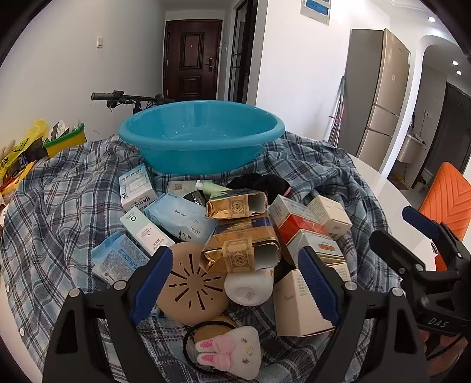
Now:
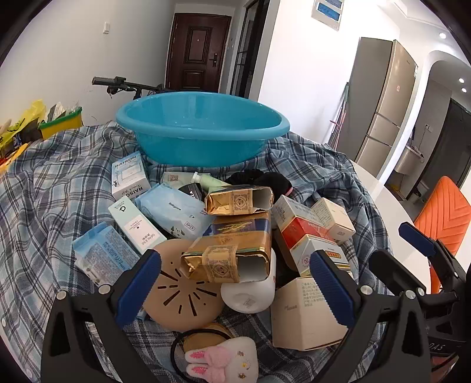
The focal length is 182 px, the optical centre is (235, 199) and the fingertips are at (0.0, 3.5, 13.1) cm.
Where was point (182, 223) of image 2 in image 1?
[188, 228]
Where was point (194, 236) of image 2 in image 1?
[199, 238]
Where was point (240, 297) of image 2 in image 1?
[242, 290]
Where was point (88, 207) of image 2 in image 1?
[100, 219]
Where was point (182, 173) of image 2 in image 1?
[185, 181]
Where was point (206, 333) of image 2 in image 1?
[214, 325]
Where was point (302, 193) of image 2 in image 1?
[300, 191]
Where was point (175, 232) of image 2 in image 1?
[182, 236]
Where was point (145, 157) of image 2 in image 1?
[150, 168]
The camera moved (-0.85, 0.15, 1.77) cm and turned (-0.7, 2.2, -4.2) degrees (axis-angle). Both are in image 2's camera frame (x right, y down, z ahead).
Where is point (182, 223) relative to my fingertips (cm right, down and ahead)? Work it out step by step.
Match in image 1: (188, 228)
Lens distortion: small
Without the rotation = (188, 228) rotated by (0.7, -2.2, 4.2) degrees = (179, 222)
Disparity in x = 179 - 182 = -3 px, too small to triangulate
Estimated depth ≈ 16.2 cm
Right of the camera ≈ -4.8 cm
Down from the camera ≈ 2.3 cm
From the fingertips = (right, down, depth) - fingertips = (-4.8, 2.3, 16.2) - (0.0, 3.5, 13.1) = (-4.8, -1.2, 3.1) cm
Would closing now pinch that exact spot? no
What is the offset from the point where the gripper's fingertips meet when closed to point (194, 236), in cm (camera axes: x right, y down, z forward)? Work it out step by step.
Match in image 1: (199, 238)
Lens distortion: small
Without the rotation = (199, 238) rotated by (0.7, -2.2, 4.2) degrees = (189, 233)
Disparity in x = 189 - 194 = -5 px, too small to triangulate
Estimated depth ≈ 15.9 cm
Right of the camera ≈ -3.7 cm
Down from the camera ≈ 3.4 cm
From the fingertips = (right, down, depth) - fingertips = (-3.7, 3.4, 15.9) - (0.0, 3.5, 13.1) = (-3.7, -0.1, 2.8) cm
Would closing now pinch that exact spot? no
